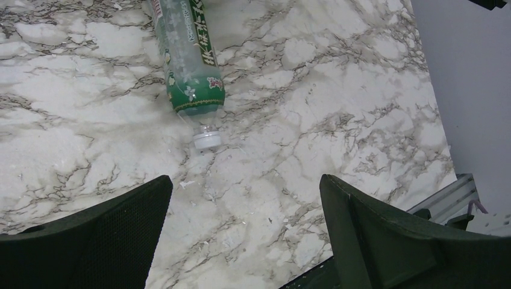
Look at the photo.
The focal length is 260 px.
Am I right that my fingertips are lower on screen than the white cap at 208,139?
Yes.
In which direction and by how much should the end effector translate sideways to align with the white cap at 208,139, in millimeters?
Something like 49 mm left.
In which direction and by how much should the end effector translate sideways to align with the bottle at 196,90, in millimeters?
Something like 56 mm left.
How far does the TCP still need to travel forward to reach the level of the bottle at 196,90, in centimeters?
Looks like 13.9 cm.
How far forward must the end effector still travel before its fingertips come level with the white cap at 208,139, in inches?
About 4.7 in.
